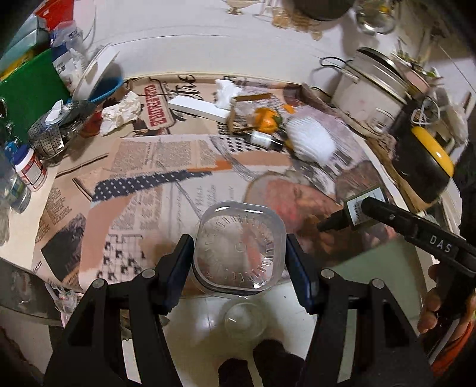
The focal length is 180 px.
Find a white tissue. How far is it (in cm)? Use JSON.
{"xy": [118, 114], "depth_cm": 28.6}
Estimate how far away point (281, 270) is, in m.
0.09
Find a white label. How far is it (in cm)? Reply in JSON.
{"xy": [260, 139], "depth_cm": 32.2}
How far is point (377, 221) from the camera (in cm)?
14.4
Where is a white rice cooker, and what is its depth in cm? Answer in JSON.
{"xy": [371, 92], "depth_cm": 36.6}
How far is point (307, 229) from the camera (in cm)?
25.1
